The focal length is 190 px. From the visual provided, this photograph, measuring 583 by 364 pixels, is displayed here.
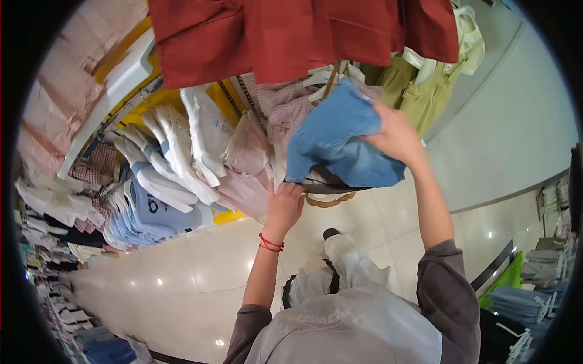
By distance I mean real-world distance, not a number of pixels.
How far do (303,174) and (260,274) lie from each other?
24.1 centimetres

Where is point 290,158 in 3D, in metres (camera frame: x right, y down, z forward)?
(-0.016, -0.063, 0.370)

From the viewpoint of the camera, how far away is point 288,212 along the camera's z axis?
38.5cm

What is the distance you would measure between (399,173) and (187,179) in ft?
1.519

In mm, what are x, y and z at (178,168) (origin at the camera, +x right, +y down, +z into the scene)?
(-292, -53, 384)

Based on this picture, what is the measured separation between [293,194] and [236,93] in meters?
0.580

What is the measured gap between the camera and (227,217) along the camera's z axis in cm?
127.5

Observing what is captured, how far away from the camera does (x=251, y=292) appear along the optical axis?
34.0cm

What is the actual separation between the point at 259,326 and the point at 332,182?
0.569 m

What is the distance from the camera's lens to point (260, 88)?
48.3 centimetres

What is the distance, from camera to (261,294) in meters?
0.343

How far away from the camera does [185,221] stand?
1.032 m

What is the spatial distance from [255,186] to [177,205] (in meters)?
0.352

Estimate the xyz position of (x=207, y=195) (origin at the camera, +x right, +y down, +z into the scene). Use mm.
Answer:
(-246, 13, 465)

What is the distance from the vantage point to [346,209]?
55.07 inches

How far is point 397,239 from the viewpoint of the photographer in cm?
125.6

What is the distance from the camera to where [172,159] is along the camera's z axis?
1.243ft

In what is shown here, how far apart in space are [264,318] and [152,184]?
1.585ft
